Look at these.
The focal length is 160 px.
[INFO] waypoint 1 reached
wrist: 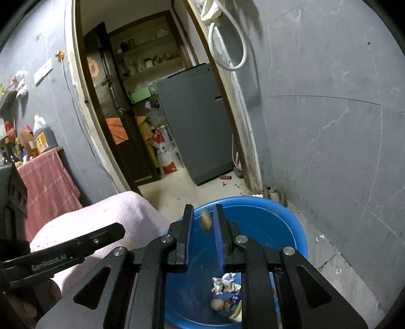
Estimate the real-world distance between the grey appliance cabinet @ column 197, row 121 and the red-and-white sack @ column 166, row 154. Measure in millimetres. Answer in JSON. {"result_mm": 698}
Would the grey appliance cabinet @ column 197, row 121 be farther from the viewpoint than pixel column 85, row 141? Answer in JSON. {"result": true}
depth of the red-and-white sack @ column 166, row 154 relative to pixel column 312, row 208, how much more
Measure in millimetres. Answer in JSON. {"result_mm": 1083}
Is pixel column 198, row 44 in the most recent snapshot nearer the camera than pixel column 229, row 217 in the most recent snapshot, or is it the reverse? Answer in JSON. {"result": "pixel column 229, row 217 in the most recent snapshot"}
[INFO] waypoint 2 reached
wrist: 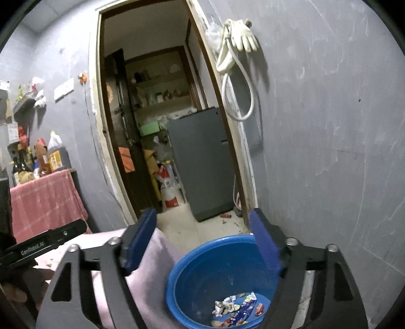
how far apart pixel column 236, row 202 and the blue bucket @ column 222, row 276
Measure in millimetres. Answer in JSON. {"result_mm": 882}
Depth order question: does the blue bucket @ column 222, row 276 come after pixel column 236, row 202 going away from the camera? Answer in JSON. {"result": false}
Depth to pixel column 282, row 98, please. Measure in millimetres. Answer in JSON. {"result_mm": 527}
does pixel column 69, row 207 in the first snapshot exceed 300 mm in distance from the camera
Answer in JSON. {"result": true}
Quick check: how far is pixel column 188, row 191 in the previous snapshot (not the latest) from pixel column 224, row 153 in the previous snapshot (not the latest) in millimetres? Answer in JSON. {"result_mm": 416}
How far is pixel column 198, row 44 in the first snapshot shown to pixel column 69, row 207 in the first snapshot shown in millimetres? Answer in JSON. {"result_mm": 1710}
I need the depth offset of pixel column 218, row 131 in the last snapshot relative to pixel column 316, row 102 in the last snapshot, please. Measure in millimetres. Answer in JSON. {"result_mm": 815}
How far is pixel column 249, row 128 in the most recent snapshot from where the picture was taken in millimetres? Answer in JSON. {"result_mm": 805}
